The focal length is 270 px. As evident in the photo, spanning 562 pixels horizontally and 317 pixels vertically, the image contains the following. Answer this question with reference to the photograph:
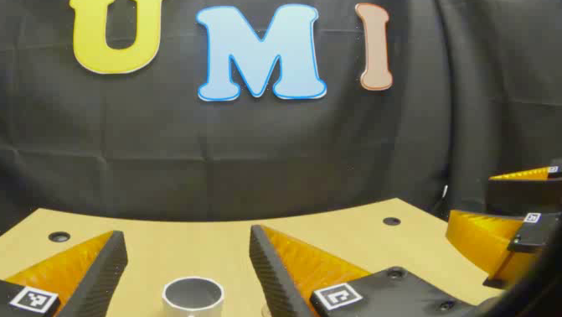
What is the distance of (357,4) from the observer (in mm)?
730

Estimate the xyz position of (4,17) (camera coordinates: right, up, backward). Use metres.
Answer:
(-0.857, 0.503, -0.390)

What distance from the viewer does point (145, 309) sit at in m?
0.358

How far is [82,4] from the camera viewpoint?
1.610ft

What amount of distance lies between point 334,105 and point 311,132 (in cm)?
11.6

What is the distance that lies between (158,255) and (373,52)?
0.867 meters

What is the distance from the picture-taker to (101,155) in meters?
0.620

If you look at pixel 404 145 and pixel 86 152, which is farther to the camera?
pixel 404 145

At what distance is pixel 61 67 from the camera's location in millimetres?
525

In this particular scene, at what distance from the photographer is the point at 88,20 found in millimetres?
511

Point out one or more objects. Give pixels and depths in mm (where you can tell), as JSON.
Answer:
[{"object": "wooden desk", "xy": [222, 237], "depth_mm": 644}, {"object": "pale cup", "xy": [193, 303]}]

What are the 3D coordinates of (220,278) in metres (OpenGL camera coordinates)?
(-0.096, -0.278, -0.487)

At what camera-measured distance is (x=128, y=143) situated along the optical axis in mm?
638

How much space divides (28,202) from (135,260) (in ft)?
1.617

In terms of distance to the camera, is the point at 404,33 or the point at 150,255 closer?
the point at 150,255

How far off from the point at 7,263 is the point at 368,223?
90.2 centimetres

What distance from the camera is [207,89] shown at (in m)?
0.653
